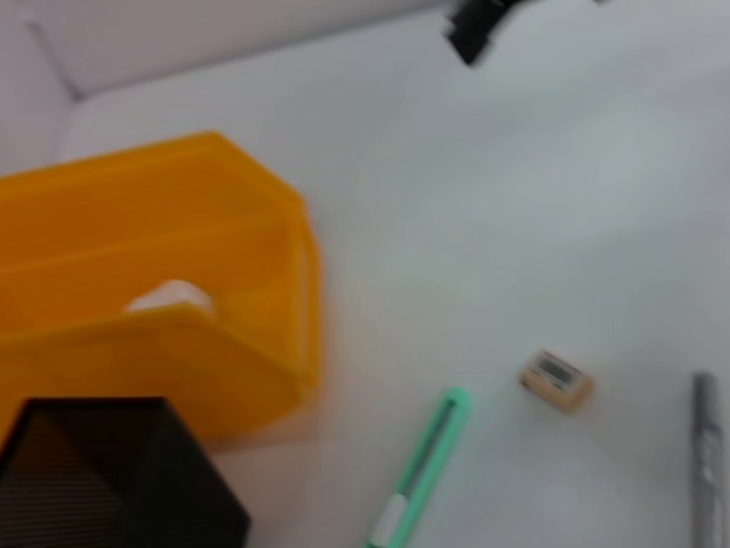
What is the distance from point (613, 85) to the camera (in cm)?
56.7

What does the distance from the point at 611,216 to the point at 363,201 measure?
166 mm

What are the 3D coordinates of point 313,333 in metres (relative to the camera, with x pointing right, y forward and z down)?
(-0.030, 0.460, 0.034)

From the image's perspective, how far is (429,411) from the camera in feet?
1.394

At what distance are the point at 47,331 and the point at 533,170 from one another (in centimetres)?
32.1

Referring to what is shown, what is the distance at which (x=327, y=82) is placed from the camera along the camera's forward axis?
0.659 metres

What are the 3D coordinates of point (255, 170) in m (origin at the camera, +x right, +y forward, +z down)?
(-0.064, 0.467, -0.061)

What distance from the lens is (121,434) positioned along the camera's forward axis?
1.145 feet

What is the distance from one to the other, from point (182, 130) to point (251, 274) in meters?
0.225

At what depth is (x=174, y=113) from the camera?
68.5 centimetres

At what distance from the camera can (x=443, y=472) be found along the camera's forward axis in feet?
1.304

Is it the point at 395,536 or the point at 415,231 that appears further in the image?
the point at 415,231

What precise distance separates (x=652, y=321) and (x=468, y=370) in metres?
0.102

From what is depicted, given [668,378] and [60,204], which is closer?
[668,378]

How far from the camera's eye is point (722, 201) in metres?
0.472

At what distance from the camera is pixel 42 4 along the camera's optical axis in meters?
0.711

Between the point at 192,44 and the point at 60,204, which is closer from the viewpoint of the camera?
the point at 60,204
